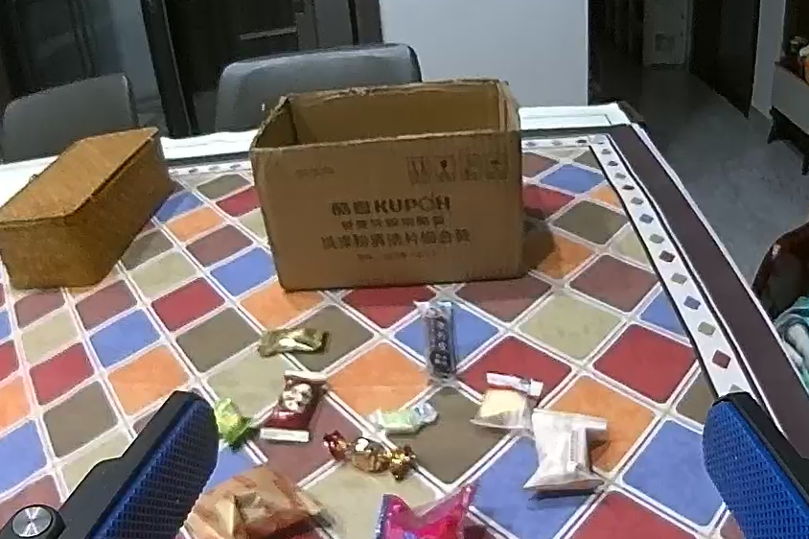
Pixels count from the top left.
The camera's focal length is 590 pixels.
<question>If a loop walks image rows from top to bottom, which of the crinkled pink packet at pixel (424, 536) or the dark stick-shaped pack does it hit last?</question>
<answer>the crinkled pink packet</answer>
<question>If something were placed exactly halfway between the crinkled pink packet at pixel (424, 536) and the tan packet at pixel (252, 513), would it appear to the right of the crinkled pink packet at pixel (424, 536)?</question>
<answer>no</answer>
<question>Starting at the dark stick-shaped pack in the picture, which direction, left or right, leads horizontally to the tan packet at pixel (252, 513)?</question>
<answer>left</answer>
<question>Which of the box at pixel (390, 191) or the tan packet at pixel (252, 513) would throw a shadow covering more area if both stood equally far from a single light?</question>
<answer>the box</answer>
